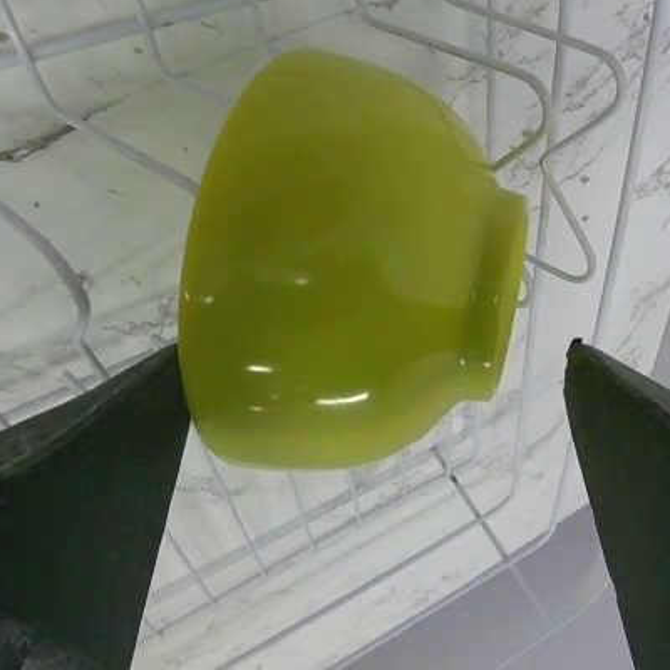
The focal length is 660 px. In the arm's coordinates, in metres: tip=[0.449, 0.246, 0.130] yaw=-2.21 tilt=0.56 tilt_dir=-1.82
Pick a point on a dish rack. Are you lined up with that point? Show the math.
Dish rack: pixel (51, 46)
Going straight down, the gripper lands at: (377, 361)
Offset right in the image ~ -0.040 m
Offset up in the image ~ 0.047 m
Image right, in the arm's axes = (cos(yaw), sin(yaw)) = (cos(-2.21), sin(-2.21)) = (-0.597, -0.803)
Image up, in the arm's axes = (-sin(yaw), cos(yaw)) = (0.803, -0.597)
Move = offset right * image right + offset up * image up = -0.040 * (-0.597, -0.803) + 0.047 * (0.803, -0.597) = (0.062, 0.004) m
Target = tip + move = (0.449, 0.246) + (0.062, 0.004) = (0.511, 0.250) m
Distance to move = sqrt(0.062**2 + 0.004**2) = 0.062 m
Lined up (within 0.02 m)? 0.062 >= 0.02, so no
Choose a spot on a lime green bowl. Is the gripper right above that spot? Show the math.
Lime green bowl: pixel (339, 285)
Going straight down, the gripper lands at: (377, 361)
Offset right in the image ~ -0.009 m
Offset up in the image ~ 0.028 m
Image right, in the arm's axes = (cos(yaw), sin(yaw)) = (cos(-2.21), sin(-2.21)) = (-0.597, -0.803)
Image up, in the arm's axes = (-sin(yaw), cos(yaw)) = (0.803, -0.597)
Move = offset right * image right + offset up * image up = -0.009 * (-0.597, -0.803) + 0.028 * (0.803, -0.597) = (0.028, -0.009) m
Target = tip + move = (0.449, 0.246) + (0.028, -0.009) = (0.477, 0.237) m
Distance to move = sqrt(0.028**2 + (-0.009)**2) = 0.029 m
Lined up (within 0.02 m)? 0.029 >= 0.02, so no
